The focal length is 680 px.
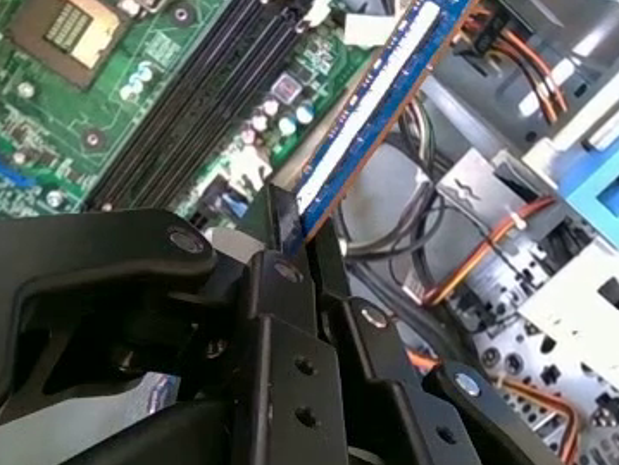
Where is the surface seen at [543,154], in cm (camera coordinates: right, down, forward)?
(6.7, -2.2, 20.0)

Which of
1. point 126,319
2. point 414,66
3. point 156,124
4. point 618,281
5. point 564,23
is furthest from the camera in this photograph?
point 156,124

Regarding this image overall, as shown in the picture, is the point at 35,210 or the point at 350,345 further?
the point at 35,210

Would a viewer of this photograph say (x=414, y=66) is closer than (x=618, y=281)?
Yes

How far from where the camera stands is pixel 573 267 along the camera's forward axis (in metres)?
0.218

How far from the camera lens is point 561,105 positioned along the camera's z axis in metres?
0.336

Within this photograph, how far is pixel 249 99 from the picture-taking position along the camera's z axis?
1.062 ft

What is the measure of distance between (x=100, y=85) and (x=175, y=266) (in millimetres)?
243

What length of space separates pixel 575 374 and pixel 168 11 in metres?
0.250

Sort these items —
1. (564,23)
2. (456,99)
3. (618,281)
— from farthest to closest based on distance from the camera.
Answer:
(456,99), (564,23), (618,281)

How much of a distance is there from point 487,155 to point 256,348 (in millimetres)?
237

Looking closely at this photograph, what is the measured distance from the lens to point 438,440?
0.299ft

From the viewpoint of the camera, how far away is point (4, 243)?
0.280 ft

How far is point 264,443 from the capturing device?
0.244 feet

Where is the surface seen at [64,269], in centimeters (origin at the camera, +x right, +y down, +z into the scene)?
(-3.2, 0.5, 8.6)

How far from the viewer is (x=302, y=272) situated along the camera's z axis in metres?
0.127

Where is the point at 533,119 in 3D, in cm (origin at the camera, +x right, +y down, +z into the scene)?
(11.0, -5.5, 34.5)

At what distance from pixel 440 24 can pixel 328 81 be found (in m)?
0.191

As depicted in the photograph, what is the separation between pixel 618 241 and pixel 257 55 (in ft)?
0.590

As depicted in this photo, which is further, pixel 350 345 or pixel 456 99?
pixel 456 99

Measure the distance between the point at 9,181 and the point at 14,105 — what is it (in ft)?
0.131

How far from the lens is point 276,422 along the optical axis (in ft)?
0.258

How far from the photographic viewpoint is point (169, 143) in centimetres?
33.0
